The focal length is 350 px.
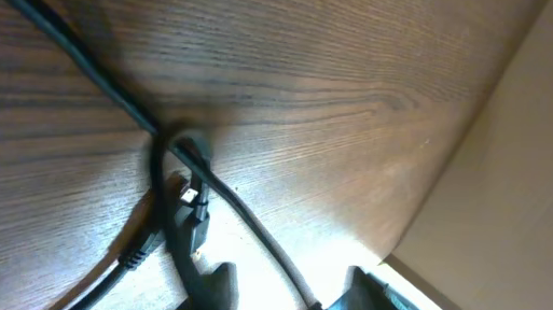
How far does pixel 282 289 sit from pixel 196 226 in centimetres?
20.8

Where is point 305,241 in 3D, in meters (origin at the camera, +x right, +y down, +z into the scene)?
(0.028, 0.081, 0.325)

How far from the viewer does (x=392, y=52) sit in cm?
24.7

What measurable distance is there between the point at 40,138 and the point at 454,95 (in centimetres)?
43.8

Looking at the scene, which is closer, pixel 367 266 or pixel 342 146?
pixel 342 146

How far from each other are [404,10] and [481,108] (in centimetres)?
47.1

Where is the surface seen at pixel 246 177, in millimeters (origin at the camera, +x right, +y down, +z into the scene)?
(-17, 13, 202)

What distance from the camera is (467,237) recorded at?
2.232 ft

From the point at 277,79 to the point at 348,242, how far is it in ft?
1.032

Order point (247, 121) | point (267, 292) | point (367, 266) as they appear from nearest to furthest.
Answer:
point (247, 121) → point (267, 292) → point (367, 266)

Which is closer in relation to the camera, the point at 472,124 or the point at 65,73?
the point at 65,73

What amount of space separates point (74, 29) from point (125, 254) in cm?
10.1

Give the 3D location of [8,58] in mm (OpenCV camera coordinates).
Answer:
(-71, -25, 96)

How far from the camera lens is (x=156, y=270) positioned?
7.47 inches

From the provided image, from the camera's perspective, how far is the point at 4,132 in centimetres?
10.5

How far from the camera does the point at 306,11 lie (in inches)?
6.48

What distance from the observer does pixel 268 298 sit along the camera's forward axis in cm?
33.7

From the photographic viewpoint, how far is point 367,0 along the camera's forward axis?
0.635ft

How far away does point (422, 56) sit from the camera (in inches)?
11.40

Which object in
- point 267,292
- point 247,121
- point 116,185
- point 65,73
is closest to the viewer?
point 65,73

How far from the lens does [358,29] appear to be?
202 millimetres

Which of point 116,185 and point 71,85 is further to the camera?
point 116,185

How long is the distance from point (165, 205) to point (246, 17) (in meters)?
0.089
